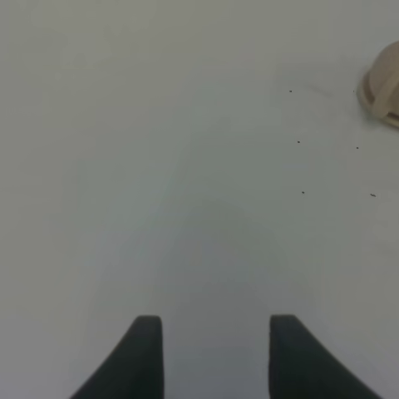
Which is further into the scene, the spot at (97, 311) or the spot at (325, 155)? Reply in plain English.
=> Between the spot at (97, 311) and the spot at (325, 155), the one lying at greater depth is the spot at (325, 155).
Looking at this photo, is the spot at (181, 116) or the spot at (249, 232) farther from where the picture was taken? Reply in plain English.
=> Comparing the spot at (249, 232) and the spot at (181, 116), the more distant object is the spot at (181, 116).
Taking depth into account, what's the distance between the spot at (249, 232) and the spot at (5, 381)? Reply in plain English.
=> The distance separating the spot at (249, 232) and the spot at (5, 381) is roughly 19.5cm.
